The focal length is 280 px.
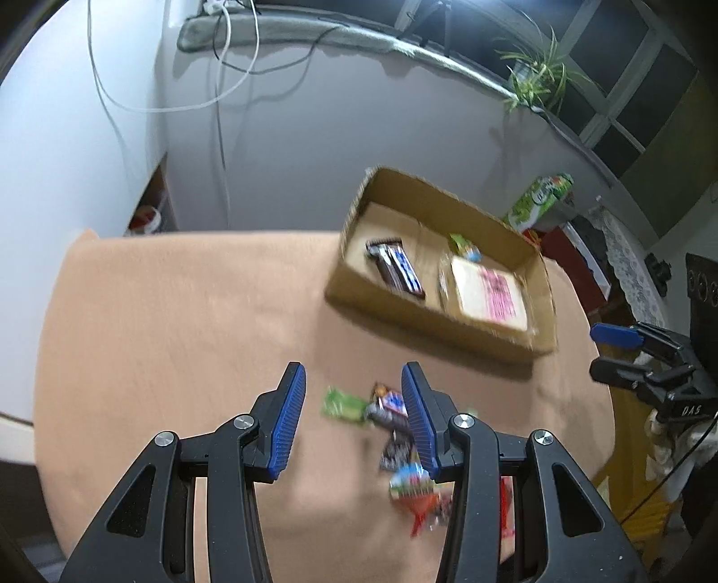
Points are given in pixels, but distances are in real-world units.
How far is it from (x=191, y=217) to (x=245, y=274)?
622 mm

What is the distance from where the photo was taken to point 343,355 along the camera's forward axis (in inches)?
9.41

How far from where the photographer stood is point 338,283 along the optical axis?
232mm

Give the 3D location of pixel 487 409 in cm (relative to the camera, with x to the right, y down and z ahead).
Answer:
(14.2, 11.9, 25.1)

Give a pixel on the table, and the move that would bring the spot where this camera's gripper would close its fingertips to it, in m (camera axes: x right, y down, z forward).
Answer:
[179,314], offset (-0.156, -0.020, 0.079)

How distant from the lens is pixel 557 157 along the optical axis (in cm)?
64.1

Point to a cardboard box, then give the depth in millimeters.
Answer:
(545, 287), 294 millimeters

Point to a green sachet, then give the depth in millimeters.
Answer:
[343, 403], 216 millimeters

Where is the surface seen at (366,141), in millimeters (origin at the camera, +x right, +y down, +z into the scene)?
(29, -381, 592)

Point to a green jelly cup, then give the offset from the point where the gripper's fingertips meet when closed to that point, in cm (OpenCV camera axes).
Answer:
(464, 244), offset (14.2, -10.3, 19.8)

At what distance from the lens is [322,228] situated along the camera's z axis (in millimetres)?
849

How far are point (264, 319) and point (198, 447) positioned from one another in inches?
6.89

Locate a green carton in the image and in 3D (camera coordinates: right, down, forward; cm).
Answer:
[541, 199], at (63.6, -33.4, 73.6)

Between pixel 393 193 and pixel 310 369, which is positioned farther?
pixel 393 193

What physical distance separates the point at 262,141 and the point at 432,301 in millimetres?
538

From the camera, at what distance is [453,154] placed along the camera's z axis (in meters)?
0.65

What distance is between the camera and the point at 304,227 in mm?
836

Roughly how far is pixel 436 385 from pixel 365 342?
0.268ft

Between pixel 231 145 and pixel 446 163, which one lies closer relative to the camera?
pixel 231 145

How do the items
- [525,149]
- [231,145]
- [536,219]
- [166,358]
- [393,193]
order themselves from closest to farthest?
[166,358], [393,193], [231,145], [525,149], [536,219]

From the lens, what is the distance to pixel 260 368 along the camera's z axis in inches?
8.34

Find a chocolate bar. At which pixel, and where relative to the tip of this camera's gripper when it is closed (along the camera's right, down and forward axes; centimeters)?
(397, 266), offset (4.3, -6.6, 13.9)

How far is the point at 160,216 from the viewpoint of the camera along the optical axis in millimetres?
522
